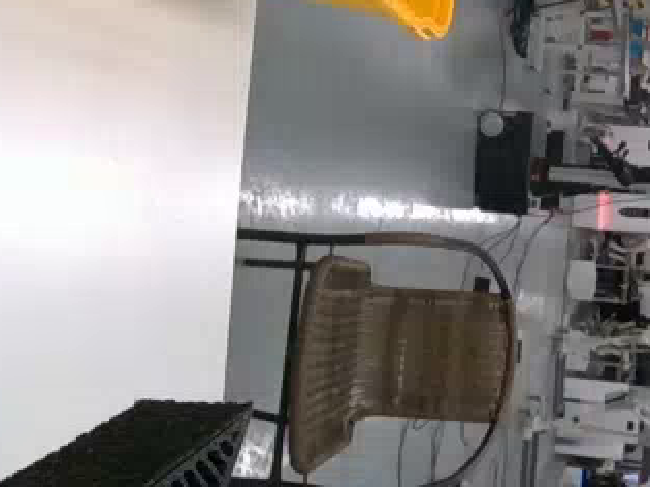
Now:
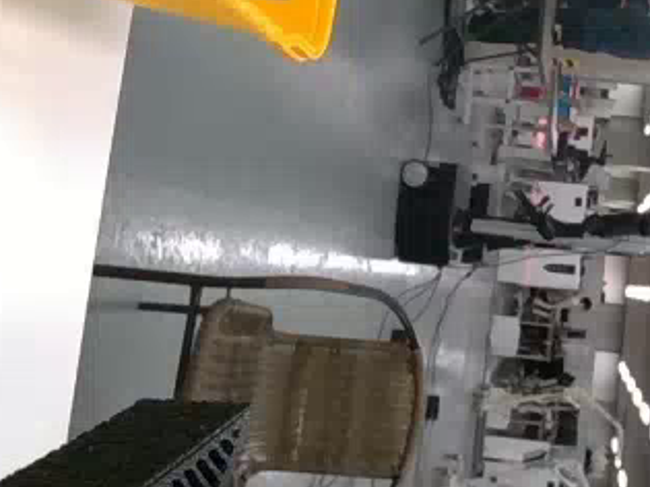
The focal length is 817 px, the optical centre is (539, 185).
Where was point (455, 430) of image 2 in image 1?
[536, 372]
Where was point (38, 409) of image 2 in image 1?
[199, 369]
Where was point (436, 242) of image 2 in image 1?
[514, 191]
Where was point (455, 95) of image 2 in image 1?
[527, 43]
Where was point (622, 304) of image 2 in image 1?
out of view
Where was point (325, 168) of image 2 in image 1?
[406, 122]
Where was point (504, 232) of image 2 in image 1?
[580, 178]
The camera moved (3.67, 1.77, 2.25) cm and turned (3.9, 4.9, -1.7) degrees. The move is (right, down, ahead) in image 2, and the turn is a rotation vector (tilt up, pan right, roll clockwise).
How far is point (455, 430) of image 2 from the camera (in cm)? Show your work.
Match in image 1: (536, 372)
Lens distortion: small
With the camera's turn undone = (536, 372) rotated by (-3.9, -4.9, 1.7) degrees = (459, 431)
Disparity in x = 459 - 455 = 4 px, too small to triangulate
Estimated depth: about 730.3 cm
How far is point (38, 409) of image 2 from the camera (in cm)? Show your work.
Match in image 1: (199, 369)
Lens distortion: too large to triangulate
Estimated depth: about 60.6 cm
